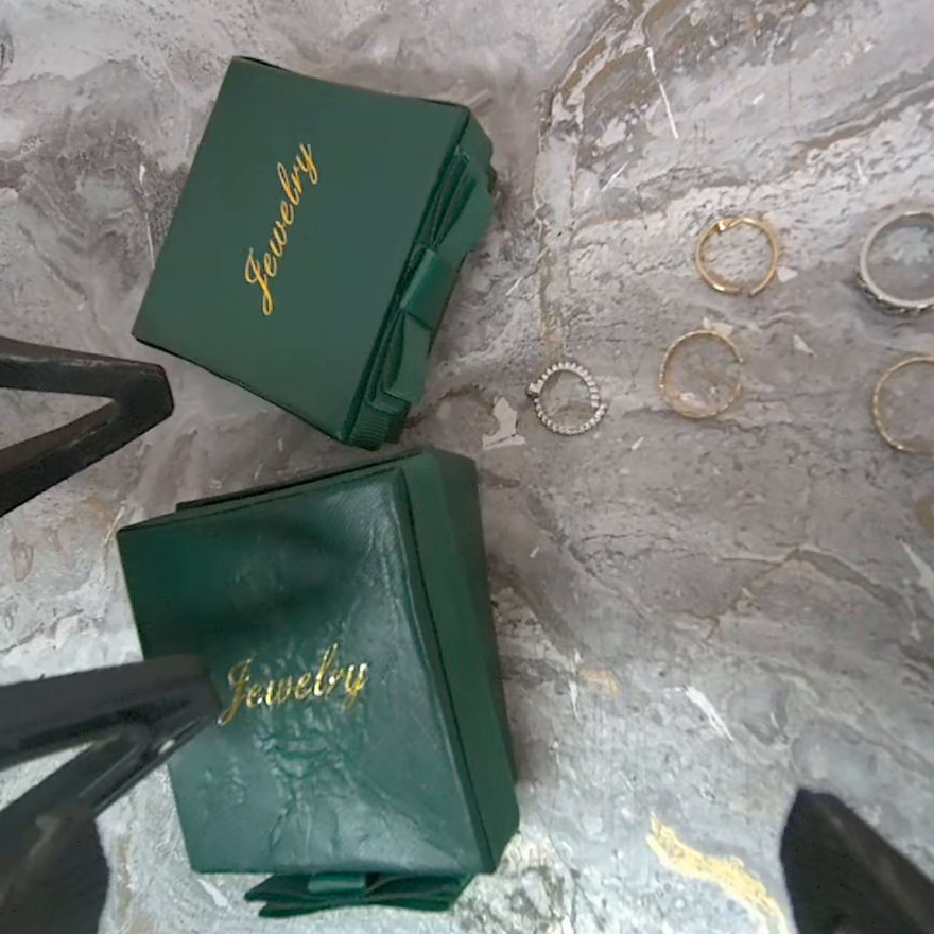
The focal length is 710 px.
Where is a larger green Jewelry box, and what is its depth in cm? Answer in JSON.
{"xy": [336, 209], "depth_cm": 19.1}
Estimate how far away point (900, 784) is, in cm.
15.2
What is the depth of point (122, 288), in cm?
27.3
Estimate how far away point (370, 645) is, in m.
0.16
